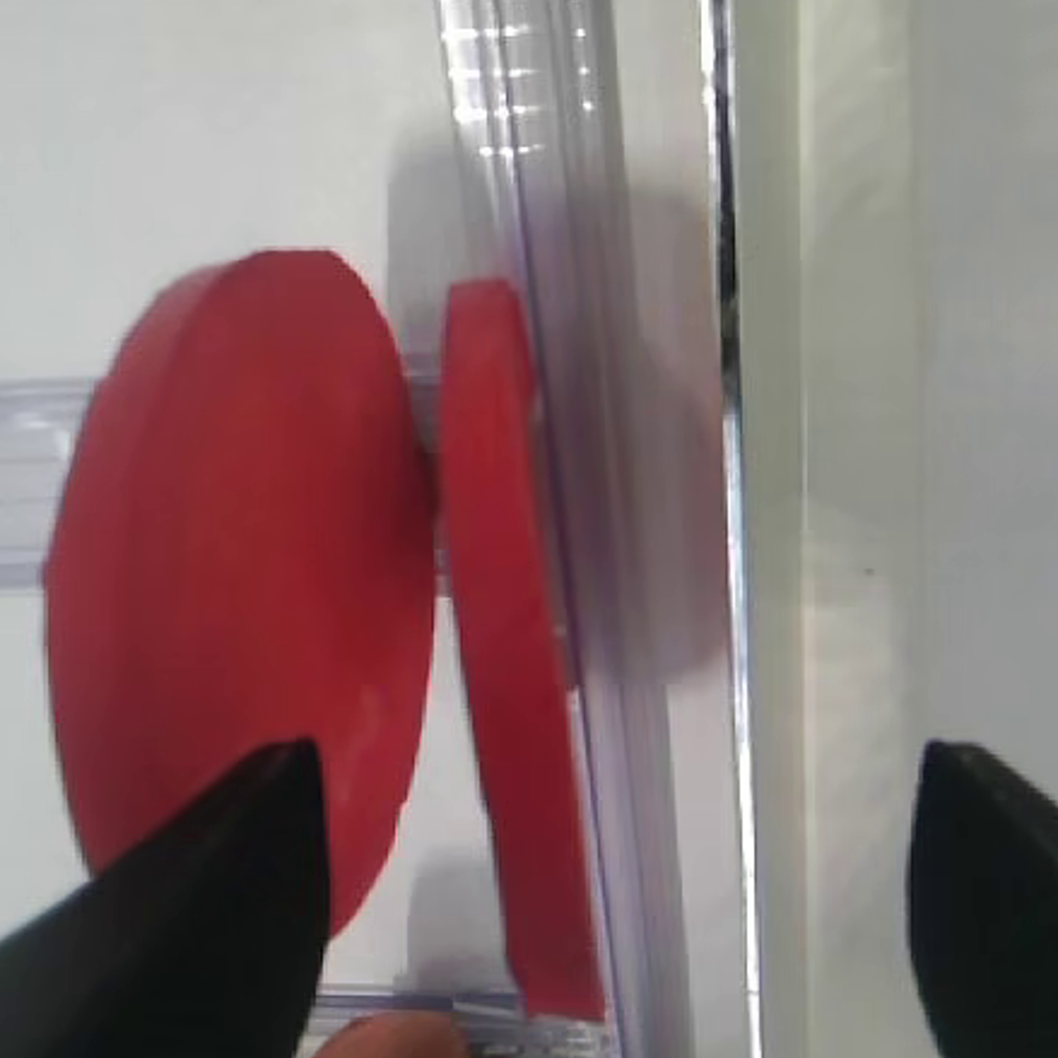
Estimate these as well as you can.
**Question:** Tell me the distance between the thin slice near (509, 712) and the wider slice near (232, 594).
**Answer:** Roughly 2.9cm

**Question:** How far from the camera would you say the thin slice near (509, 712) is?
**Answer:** Roughly 10.5cm

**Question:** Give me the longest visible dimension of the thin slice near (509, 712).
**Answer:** Roughly 7.7cm

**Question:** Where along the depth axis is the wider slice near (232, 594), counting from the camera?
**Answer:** Roughly 11.2cm

